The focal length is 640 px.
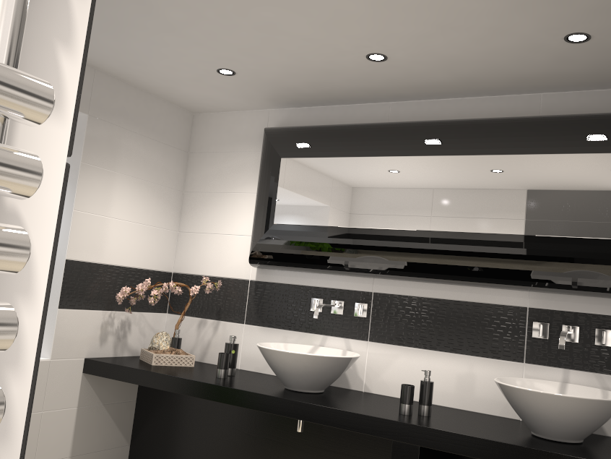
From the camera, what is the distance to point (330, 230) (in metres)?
3.56

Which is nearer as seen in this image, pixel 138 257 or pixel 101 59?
pixel 101 59

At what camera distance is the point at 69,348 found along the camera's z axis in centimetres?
369

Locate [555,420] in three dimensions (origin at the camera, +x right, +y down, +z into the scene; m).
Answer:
(1.03, 0.78, 2.63)

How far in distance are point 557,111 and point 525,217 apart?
2.16 ft

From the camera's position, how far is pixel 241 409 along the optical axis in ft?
12.3

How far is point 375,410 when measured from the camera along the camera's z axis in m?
3.02

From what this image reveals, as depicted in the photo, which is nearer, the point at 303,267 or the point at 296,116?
the point at 303,267

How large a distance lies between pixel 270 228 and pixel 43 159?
341 centimetres

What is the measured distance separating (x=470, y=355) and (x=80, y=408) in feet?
7.38

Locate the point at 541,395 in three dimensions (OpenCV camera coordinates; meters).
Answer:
(0.96, 0.67, 2.60)

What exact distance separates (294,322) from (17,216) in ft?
11.8

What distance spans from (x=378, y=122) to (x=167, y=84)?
131cm

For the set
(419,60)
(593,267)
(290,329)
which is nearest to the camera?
(593,267)

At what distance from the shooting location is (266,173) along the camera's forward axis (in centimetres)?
385

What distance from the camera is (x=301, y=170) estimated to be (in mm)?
3701

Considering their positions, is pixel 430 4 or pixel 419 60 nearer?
pixel 430 4

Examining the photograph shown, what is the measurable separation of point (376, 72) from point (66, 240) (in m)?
1.97

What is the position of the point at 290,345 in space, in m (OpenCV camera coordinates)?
(-0.08, 0.66, 3.70)

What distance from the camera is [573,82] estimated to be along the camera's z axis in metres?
3.15

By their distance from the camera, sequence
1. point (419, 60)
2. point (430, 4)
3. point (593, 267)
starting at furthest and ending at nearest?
point (419, 60), point (593, 267), point (430, 4)

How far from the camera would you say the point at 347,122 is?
3896 mm

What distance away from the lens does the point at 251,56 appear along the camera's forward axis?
3.29 metres
